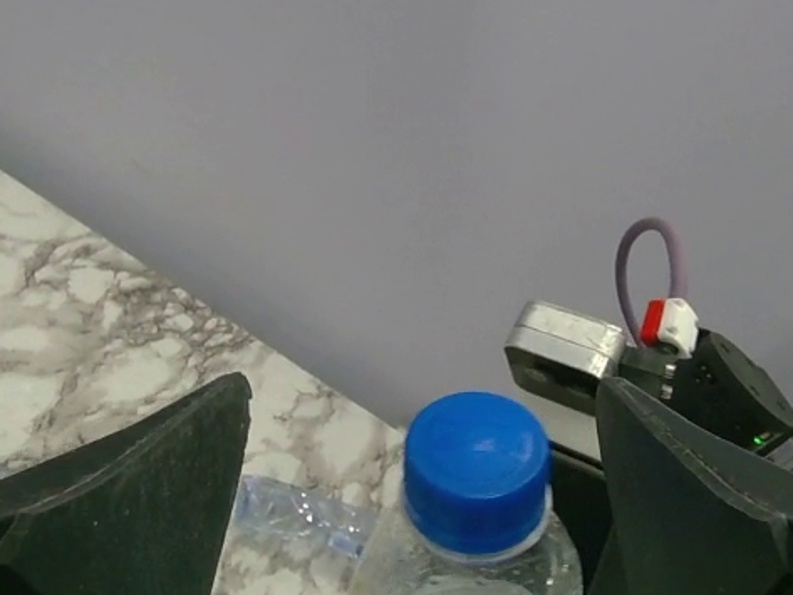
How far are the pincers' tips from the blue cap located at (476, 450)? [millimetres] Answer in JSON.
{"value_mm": 21}

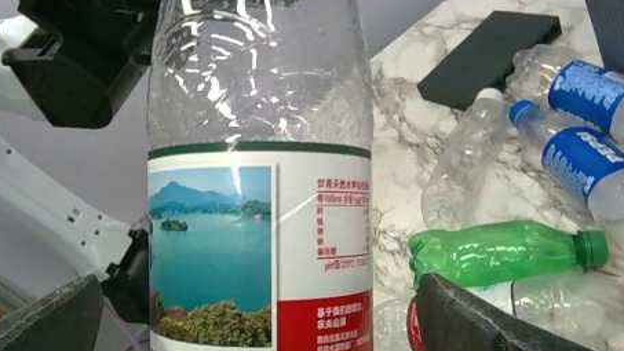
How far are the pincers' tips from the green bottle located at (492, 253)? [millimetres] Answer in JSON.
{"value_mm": 360}

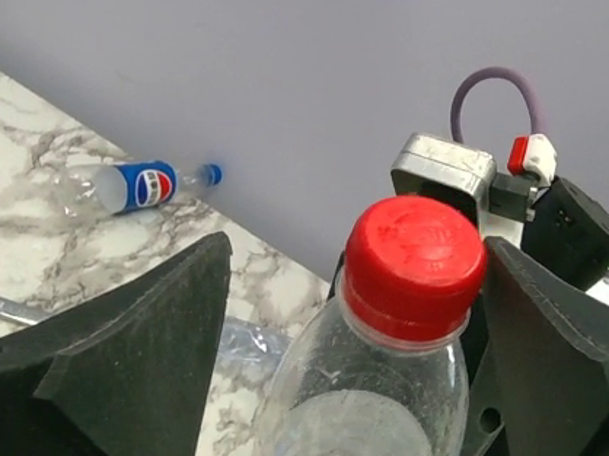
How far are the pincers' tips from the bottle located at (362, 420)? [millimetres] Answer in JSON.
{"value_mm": 42}

